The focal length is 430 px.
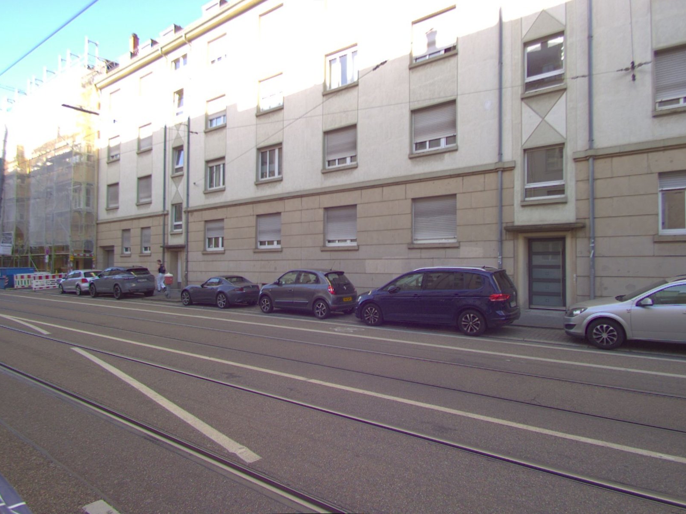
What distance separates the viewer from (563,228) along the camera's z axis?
13.0 metres

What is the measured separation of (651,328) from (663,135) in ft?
19.7

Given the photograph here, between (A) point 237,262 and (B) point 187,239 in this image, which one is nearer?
(A) point 237,262

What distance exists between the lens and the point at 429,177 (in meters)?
15.3

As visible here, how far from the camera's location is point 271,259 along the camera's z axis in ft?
65.3

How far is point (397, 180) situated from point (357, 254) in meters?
3.25

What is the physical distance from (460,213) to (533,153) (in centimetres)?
382

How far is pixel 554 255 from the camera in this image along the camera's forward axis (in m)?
13.6

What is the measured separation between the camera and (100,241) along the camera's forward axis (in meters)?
30.1

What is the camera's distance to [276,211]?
19790 millimetres

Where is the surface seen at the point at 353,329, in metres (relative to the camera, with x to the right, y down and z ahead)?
(0.26, 1.83, 11.17)

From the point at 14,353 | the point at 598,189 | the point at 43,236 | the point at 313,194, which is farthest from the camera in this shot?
the point at 43,236

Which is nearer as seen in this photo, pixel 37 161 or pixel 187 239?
pixel 187 239

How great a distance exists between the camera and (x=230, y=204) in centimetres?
2156

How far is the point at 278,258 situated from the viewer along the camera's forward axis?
19610 mm

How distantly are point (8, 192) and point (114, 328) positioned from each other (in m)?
36.1

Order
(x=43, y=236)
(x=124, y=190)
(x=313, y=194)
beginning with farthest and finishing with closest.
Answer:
(x=43, y=236) > (x=124, y=190) > (x=313, y=194)

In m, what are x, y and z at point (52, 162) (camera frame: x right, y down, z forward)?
(-21.92, -6.88, 31.10)

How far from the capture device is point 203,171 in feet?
76.0

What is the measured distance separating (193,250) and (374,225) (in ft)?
38.5

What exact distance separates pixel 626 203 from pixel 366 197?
840 cm

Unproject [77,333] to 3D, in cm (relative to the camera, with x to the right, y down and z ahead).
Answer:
(-600, 167, 939)

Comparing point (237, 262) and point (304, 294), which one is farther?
point (237, 262)
